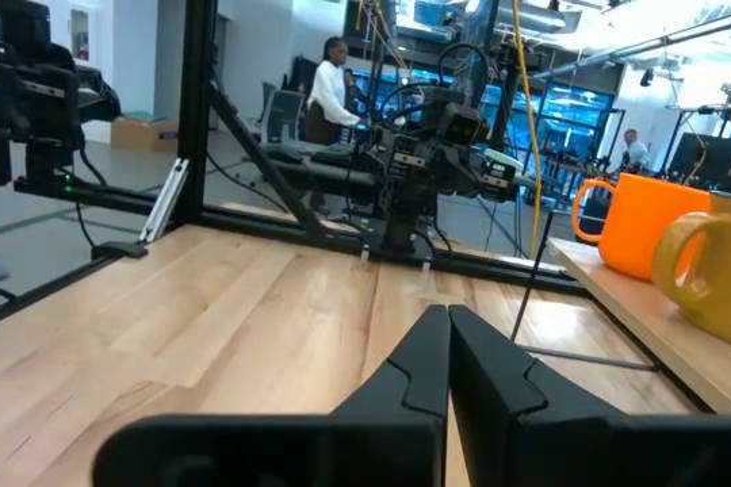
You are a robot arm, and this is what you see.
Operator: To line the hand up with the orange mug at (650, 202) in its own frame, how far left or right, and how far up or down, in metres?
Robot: You'd move 0.199 metres to the right and 0.044 metres down.
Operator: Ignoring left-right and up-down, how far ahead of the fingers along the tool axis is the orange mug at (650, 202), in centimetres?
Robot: About 27.9 centimetres, forward only.
